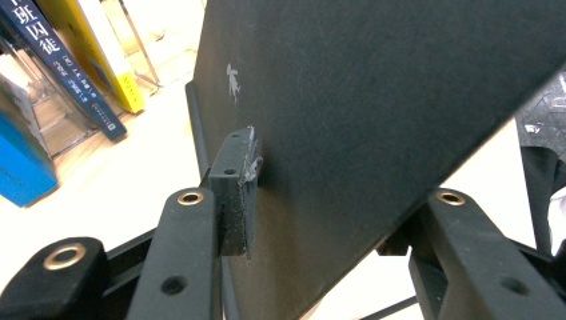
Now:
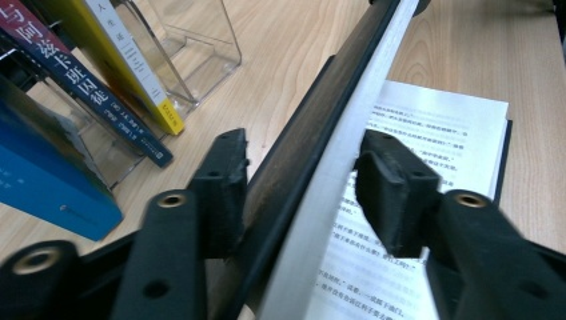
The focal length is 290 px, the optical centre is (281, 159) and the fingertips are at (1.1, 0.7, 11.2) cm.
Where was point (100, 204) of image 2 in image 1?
[39, 170]
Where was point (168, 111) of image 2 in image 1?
[129, 85]
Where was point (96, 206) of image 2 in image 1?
[33, 171]
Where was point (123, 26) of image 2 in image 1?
out of view
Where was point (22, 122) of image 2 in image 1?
out of view
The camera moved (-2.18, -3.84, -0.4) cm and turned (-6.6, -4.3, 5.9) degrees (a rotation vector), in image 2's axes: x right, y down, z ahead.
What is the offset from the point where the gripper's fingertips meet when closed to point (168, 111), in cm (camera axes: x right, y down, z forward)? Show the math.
In image 1: (129, 85)
Lens distortion: small
Without the rotation = (129, 85) rotated by (6.6, 4.3, -5.9) degrees = (143, 67)
Disparity in y = 67 − 111 = -44 px
Pixels from centre = 67 − 159 = -92 px
Depth = (focal length × move down − pixels from centre × move ahead) / disparity = (290 × (-3.84) − (-92) × (-0.4)) / (-44) = (-1113.6 − 36.8) / (-44) = -1150.4 / (-44) = 26.1 cm
Right of the camera = (x − centre x) × depth / focal length = (168 − 281) × 26.1 / 290 = -10.2 cm
Down from the camera = (y − centre y) × depth / focal length = (111 − 159) × 26.1 / 290 = -4.3 cm
Offset = (right, down, depth) − fingertips = (-10.2, -4.3, 26.1) − (1.1, 0.7, 11.2) = (-11.3, -5.0, 14.9) cm
Between the fingers? no
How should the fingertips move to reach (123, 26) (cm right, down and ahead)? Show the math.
In image 1: out of view, so can't triangulate
Depth ≈ 20.3 cm
Right of the camera ≈ -11.2 cm
Down from the camera ≈ -9.5 cm
Offset = (right, down, depth) − fingertips = (-11.2, -9.5, 20.3) − (1.1, 0.7, 11.2) = (-12.3, -10.2, 9.1) cm
Between the fingers? no
